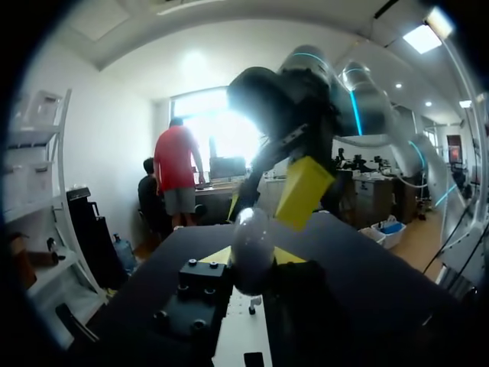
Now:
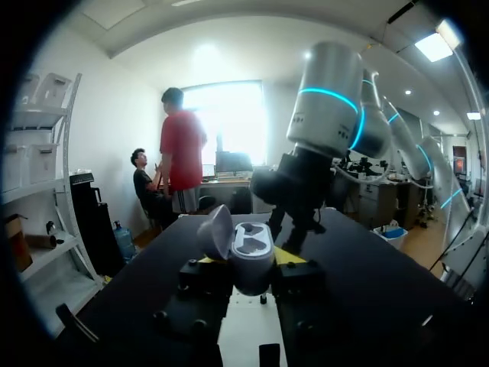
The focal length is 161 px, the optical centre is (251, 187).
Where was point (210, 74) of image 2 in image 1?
[199, 81]
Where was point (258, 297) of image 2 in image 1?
[248, 307]
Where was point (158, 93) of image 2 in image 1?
[150, 104]
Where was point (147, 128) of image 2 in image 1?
[140, 139]
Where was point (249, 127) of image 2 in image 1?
[241, 131]
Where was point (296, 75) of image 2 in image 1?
hidden
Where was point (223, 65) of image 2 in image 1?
[212, 71]
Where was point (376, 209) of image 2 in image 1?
[372, 206]
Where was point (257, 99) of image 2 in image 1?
hidden
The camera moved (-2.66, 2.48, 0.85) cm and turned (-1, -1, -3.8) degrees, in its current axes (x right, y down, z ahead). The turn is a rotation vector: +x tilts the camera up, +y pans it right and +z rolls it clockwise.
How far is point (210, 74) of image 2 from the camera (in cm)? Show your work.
In image 1: (199, 81)
Lens distortion: too large to triangulate
Estimated depth ≈ 224.0 cm
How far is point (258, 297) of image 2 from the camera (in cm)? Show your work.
In image 1: (248, 307)
Lens distortion: too large to triangulate
Estimated depth ≈ 21.3 cm
